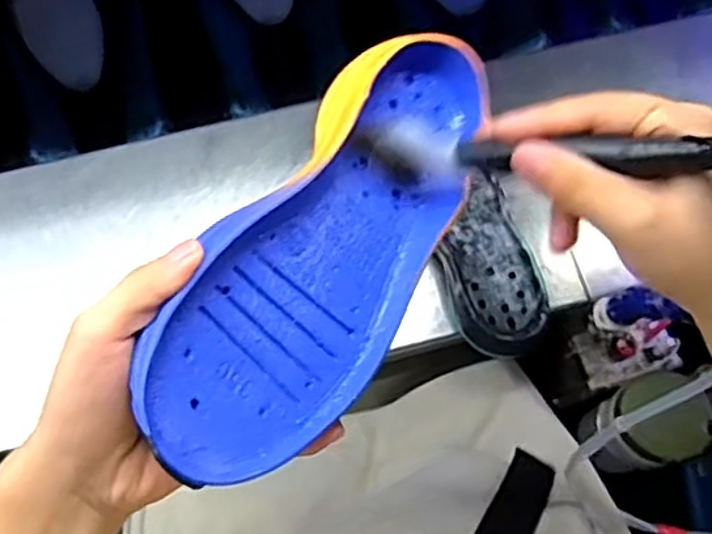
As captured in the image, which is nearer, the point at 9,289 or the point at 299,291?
the point at 299,291

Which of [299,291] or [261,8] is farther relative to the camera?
[261,8]

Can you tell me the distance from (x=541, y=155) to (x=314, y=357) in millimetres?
124

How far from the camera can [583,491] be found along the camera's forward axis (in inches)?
22.40

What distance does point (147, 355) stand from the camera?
275 mm

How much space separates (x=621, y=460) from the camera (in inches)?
26.49

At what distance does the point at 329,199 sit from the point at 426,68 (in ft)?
0.328

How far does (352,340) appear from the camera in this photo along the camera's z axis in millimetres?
337

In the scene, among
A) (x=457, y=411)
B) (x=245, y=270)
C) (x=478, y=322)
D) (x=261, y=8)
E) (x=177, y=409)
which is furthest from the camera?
(x=261, y=8)

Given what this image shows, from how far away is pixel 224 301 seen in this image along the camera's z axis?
0.305 m

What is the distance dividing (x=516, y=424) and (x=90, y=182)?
15.83 inches

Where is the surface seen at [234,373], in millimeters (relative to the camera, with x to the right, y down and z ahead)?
(-49, 43, 302)

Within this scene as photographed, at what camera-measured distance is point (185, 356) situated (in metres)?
0.289

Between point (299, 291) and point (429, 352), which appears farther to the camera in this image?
point (429, 352)

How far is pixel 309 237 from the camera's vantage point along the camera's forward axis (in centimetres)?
33.2

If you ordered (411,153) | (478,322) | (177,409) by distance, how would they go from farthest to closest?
1. (478,322)
2. (411,153)
3. (177,409)

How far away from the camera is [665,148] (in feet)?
0.959

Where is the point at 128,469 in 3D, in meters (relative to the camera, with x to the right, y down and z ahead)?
(-0.088, 0.078, 0.286)

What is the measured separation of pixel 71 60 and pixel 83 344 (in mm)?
503

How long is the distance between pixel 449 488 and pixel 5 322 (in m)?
0.374

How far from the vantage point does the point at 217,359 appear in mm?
298

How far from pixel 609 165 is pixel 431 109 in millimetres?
115

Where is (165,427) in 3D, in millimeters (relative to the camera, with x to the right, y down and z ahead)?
(-71, 59, 275)
